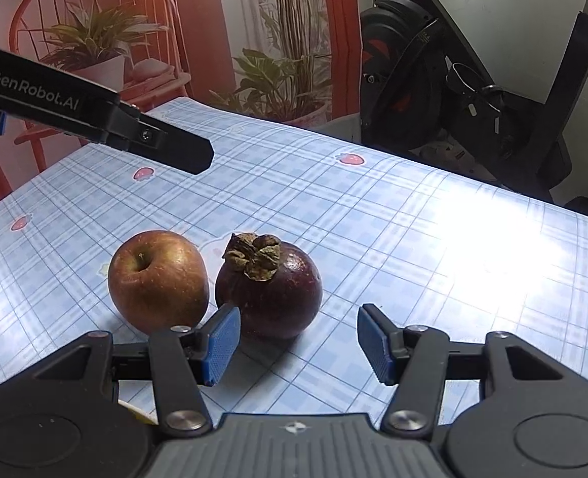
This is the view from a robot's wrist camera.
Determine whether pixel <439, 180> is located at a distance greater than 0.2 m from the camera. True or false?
true

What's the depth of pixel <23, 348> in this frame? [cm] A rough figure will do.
22 cm

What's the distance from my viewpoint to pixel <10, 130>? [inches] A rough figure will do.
27 in

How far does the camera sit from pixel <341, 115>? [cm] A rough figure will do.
112 cm

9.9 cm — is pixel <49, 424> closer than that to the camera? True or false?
true

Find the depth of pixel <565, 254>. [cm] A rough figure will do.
23 cm

